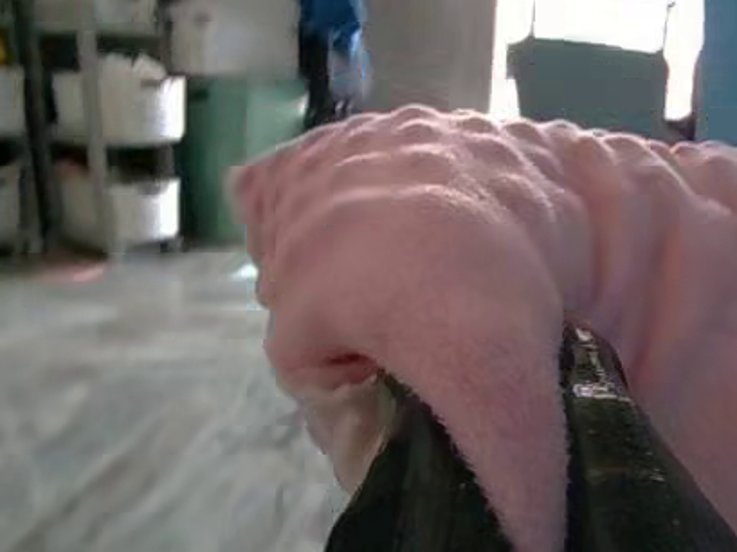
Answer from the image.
closer one (the spot at [197, 477], the spot at [491, 417]): the spot at [491, 417]
deeper object, the spot at [132, 480] vs the spot at [357, 323]: the spot at [132, 480]
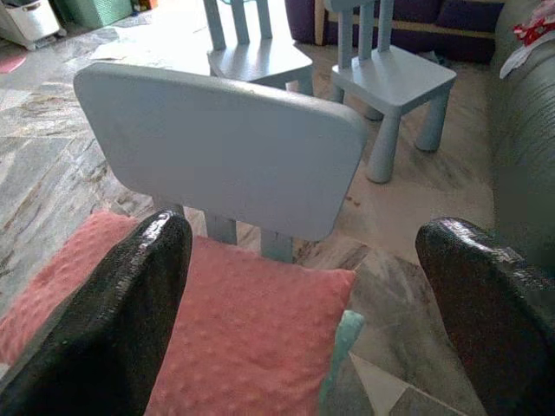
closer one (the spot at [277, 196], the spot at [192, 392]): the spot at [192, 392]
deeper object, the spot at [406, 94] vs the spot at [313, 373]: the spot at [406, 94]
